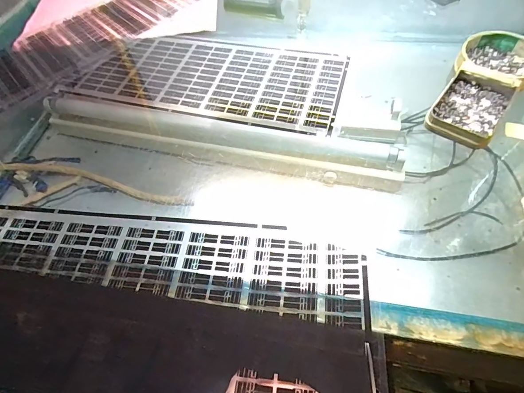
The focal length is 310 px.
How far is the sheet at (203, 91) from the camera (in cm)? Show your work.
Edge pixels: (57, 85), (330, 124)
True size ≈ 34.9 cm
Size in pixels = √((330 − 57)² + (124 − 85)²) = 276 px
Distance = focal length × true size ÷ size in pixels = 310 × 34.9 ÷ 276 = 39.2 cm
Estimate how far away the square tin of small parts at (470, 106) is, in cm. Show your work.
Edge pixels: (486, 75), (452, 140)
True size ≈ 7.5 cm
Size in pixels = √((486 − 452)² + (140 − 75)²) = 73 px
Distance = focal length × true size ÷ size in pixels = 310 × 7.5 ÷ 73 = 31.8 cm
